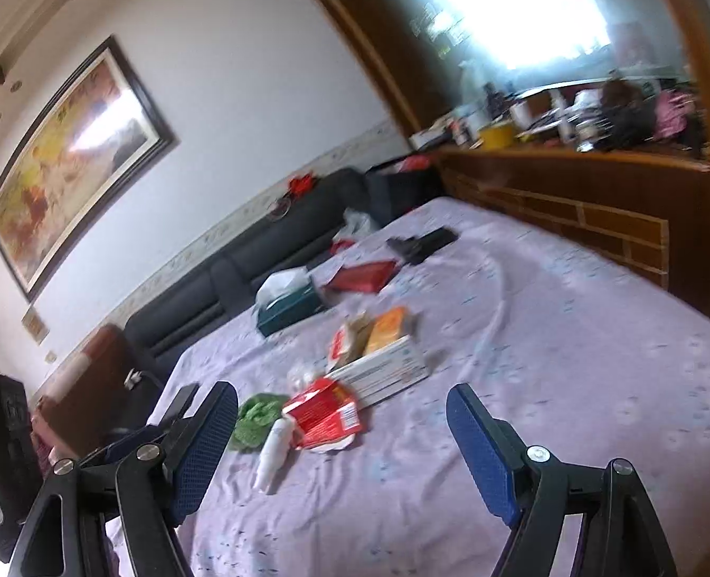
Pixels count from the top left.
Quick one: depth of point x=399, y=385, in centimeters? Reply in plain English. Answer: Point x=399, y=385 is at a depth of 36.5 cm.
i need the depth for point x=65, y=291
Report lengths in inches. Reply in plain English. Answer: Measured from the camera, point x=65, y=291 is 68.3 in away.
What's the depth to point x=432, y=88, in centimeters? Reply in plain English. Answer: Point x=432, y=88 sits 115.7 cm from the camera.
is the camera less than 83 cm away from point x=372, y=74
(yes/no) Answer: No.
